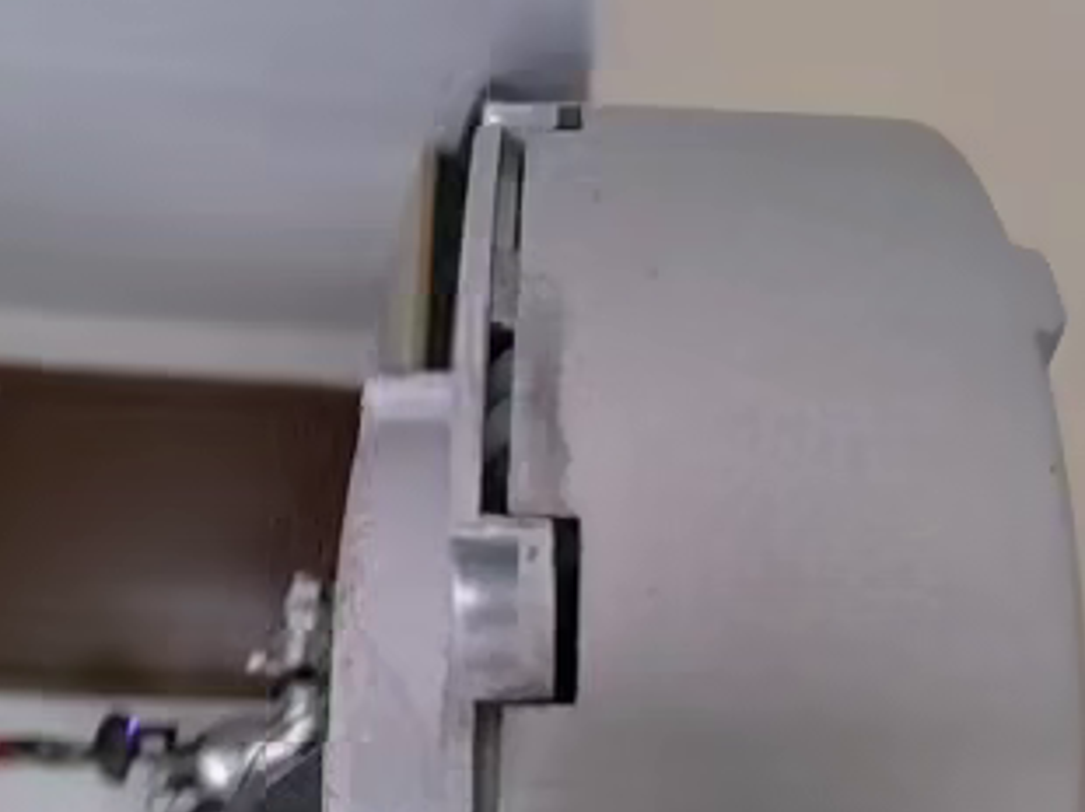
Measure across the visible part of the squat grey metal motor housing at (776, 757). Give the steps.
True size ≈ 3.6 cm
Edge pixels: (327, 757), (1083, 757)
Size in pixels = 1083 - 327 = 756 px
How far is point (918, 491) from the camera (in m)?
0.062
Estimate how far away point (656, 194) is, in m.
0.074
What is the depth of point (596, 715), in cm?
6.1
